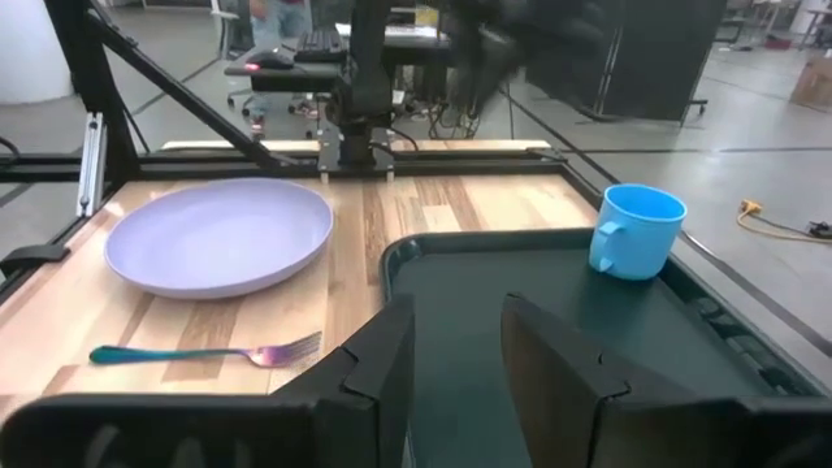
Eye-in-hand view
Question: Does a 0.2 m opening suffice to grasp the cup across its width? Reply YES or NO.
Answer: YES

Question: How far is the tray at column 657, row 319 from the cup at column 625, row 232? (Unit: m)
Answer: Approximately 0.097 m

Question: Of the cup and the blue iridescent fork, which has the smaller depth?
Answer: The blue iridescent fork

